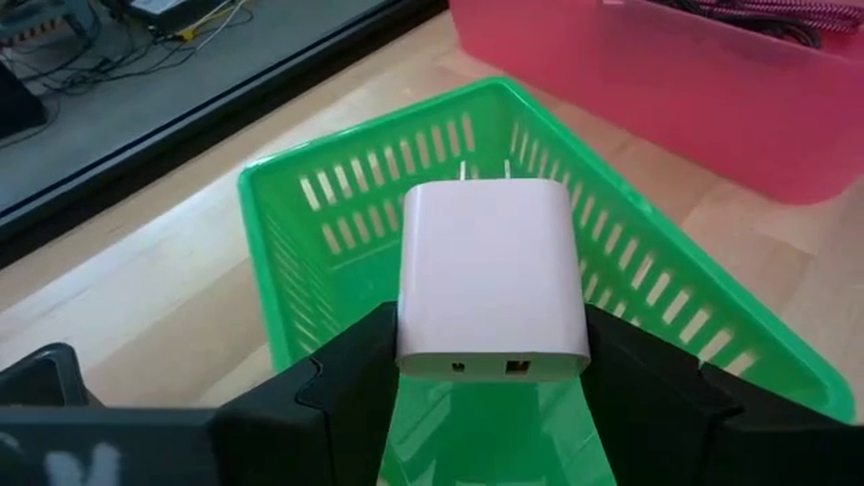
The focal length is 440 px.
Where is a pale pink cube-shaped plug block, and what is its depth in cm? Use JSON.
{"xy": [493, 276], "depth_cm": 9.5}
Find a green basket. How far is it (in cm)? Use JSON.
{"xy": [338, 203], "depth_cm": 17.8}
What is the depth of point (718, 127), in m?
0.192
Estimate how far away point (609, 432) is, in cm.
8.3
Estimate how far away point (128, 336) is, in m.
0.184
